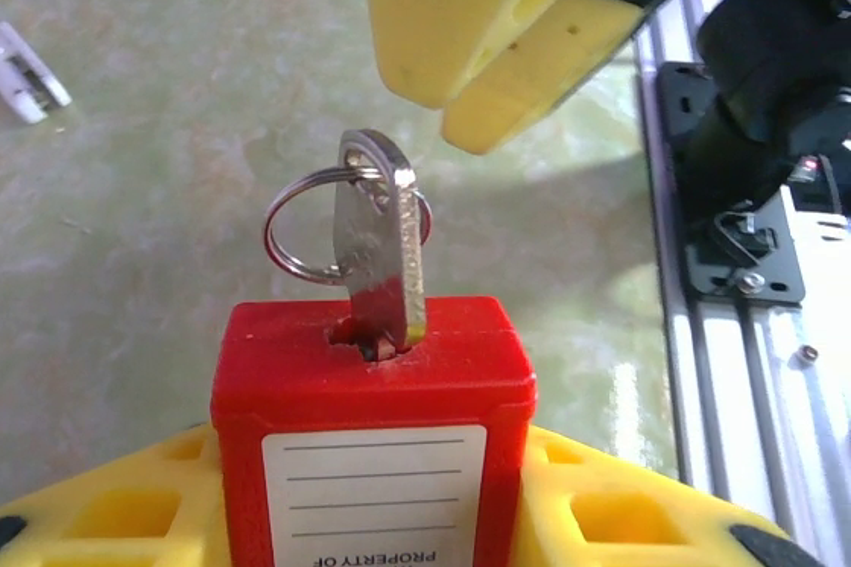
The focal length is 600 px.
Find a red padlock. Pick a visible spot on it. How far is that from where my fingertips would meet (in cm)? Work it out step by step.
Where the fingertips would meet: at (371, 421), depth ≈ 9.5 cm
Red padlock: at (373, 447), depth ≈ 7.0 cm
Ahead = object depth − fingertip depth = 7.0 − 9.5 = -2.5 cm
Right of the fingertips ≈ 0.0 cm
Down from the fingertips ≈ -0.5 cm
Straight-line distance = √(ahead² + right² + down²) = √((-2.5)² + 0.0² + (-0.5)²) = 2.5 cm
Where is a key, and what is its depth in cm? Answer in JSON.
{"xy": [380, 250], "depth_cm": 7.2}
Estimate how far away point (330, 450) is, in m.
0.070
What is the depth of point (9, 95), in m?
0.461
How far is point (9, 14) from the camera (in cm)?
54.9
